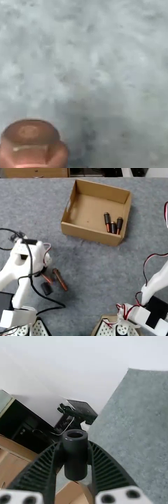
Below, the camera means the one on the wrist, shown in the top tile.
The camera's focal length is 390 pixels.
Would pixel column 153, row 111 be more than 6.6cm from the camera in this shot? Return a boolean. True
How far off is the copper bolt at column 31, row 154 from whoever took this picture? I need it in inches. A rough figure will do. 4in
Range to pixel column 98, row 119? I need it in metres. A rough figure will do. 0.14m
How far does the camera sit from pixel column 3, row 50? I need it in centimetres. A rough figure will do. 14cm
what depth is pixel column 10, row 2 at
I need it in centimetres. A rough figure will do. 13cm
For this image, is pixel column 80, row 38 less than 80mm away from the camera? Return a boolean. False
